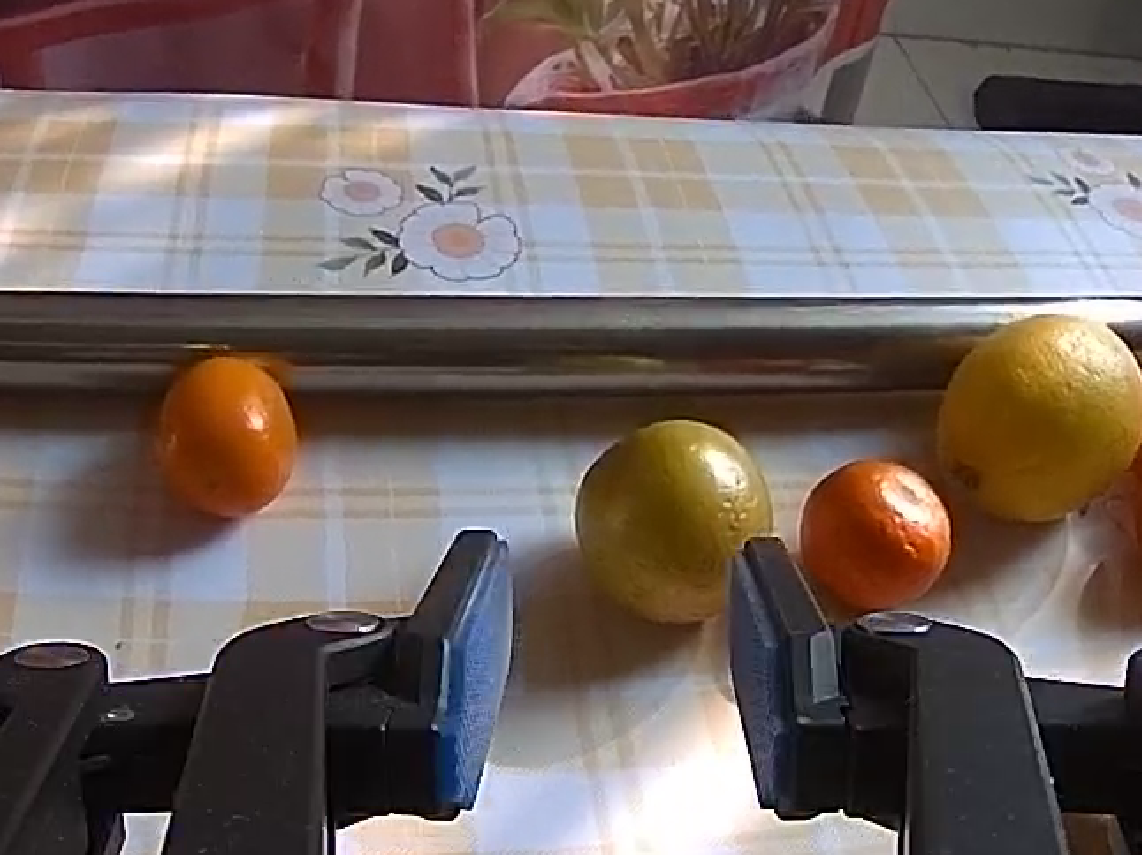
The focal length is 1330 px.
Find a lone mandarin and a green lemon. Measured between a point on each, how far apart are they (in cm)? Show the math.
Lone mandarin: pixel (227, 437), depth ≈ 30.5 cm
Green lemon: pixel (674, 520), depth ≈ 29.5 cm
Gap in the image plane ≈ 10.7 cm
Depth gap = 30.5 − 29.5 = 1.0 cm
Distance = √(gap in the image plane² + depth gap²) = √(10.7² + 1.0²) = 10.7 cm
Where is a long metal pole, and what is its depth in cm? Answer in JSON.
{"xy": [462, 322], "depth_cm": 35.1}
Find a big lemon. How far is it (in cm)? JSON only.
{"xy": [1045, 419], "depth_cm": 33.2}
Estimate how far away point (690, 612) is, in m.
0.303
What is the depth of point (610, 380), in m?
0.361
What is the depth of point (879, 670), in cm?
10.7
